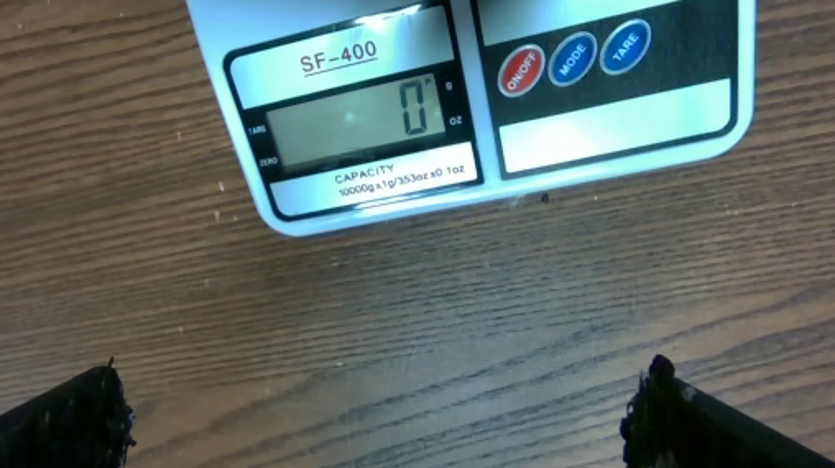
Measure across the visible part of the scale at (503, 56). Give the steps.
True span ≈ 15.5 cm
Edges: (212, 81), (754, 65)
Span in pixels = √((754 - 212)² + (81 - 65)²) = 542 px
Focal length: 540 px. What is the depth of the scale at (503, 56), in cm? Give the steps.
Depth = focal length · true span / span in pixels = 540 · 15.5 / 542 = 15.4 cm
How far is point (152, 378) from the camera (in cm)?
21.8
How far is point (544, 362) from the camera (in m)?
0.198
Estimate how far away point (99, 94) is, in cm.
18.6
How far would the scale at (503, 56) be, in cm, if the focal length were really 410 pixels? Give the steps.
Depth = focal length · true span / span in pixels = 410 · 15.5 / 542 = 11.7 cm
